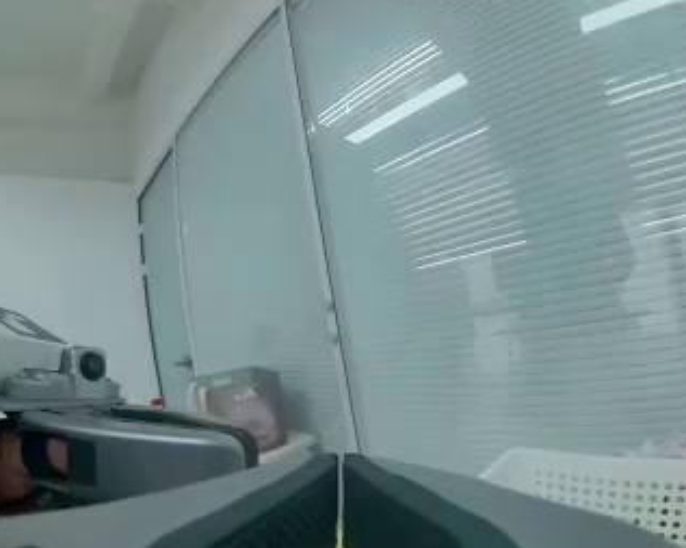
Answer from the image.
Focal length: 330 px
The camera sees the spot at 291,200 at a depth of 107.0 centimetres.
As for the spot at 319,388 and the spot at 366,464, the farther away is the spot at 319,388.
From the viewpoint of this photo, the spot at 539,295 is 60.0 centimetres away.
